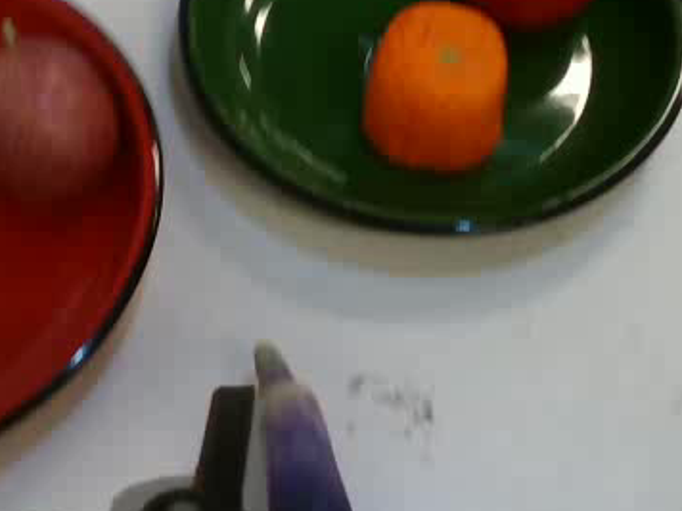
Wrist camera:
pixel column 600, row 58 z-depth (centimeters): 53.5
depth to the small reddish fruit at column 39, row 119 (centimeters): 44.9
range to the eggplant at column 301, row 454 (centimeters): 40.5
estimated depth of the green plate at column 297, row 6 (centimeters): 54.4
dist the small reddish fruit at column 39, row 119 to the eggplant at column 301, row 454 (centimeters): 16.7
